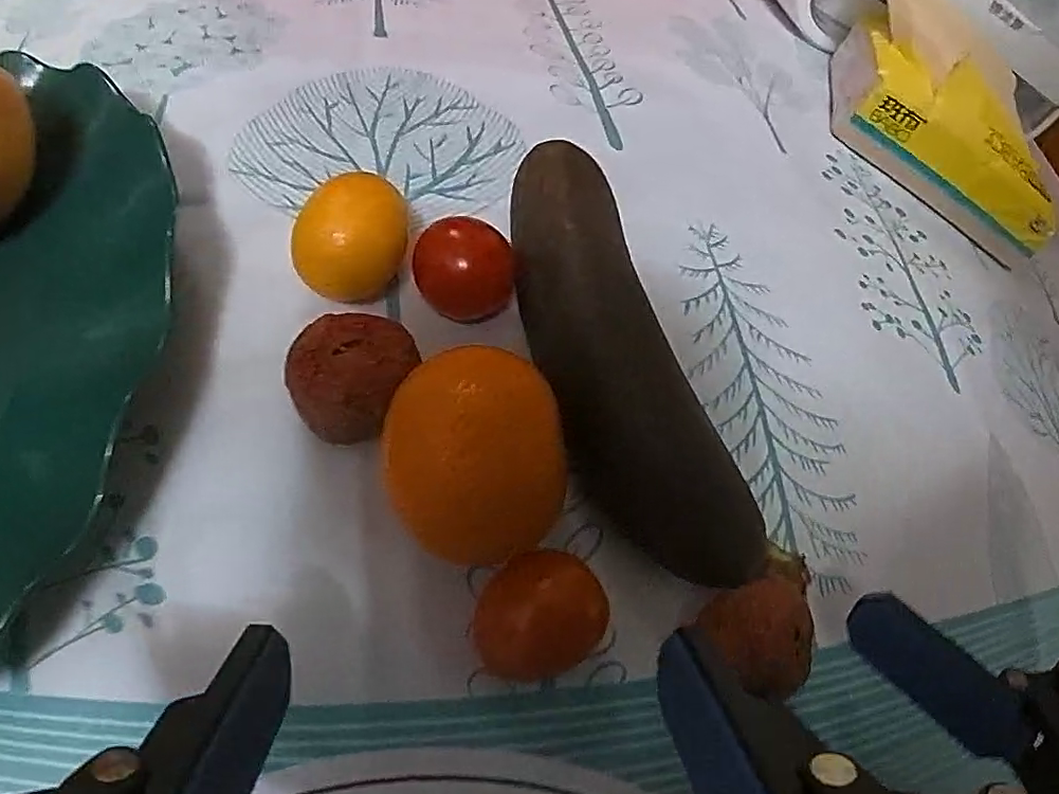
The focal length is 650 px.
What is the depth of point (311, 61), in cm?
21.1
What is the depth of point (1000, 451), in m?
0.210
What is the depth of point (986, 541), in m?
0.191
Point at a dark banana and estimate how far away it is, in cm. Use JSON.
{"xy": [624, 379], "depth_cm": 14.6}
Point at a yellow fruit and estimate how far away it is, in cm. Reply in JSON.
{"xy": [349, 236], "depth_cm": 15.3}
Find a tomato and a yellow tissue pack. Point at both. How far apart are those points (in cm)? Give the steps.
Tomato: at (541, 614), depth ≈ 13.1 cm
Yellow tissue pack: at (945, 144), depth ≈ 22.6 cm
Difference in the image plane ≈ 29.2 cm
Depth difference = 22.6 - 13.1 = 9.5 cm
Straight-line distance = sqrt(difference in the image plane^2 + depth difference^2) = sqrt(29.2^2 + 9.5^2) = 30.7 cm
